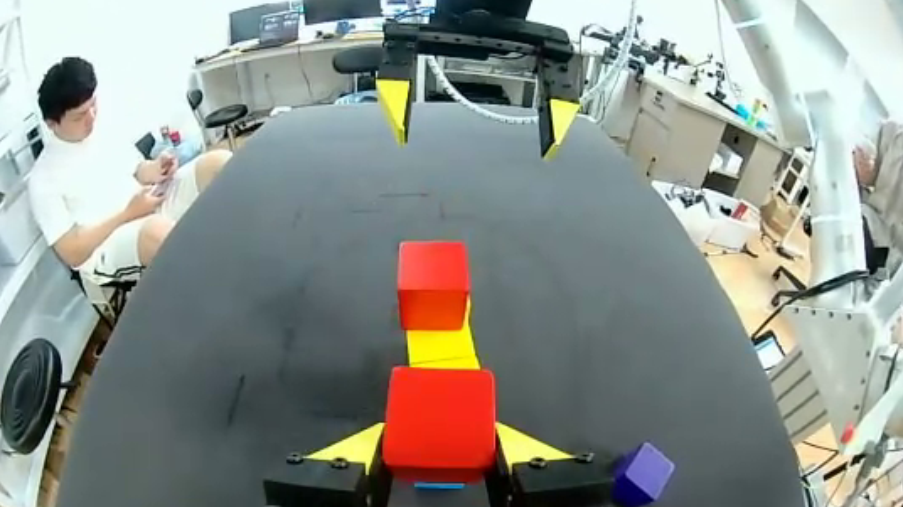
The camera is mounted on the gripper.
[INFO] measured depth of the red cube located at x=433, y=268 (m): 0.155
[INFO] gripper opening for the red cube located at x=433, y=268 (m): 0.030
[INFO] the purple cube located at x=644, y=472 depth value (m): 0.173
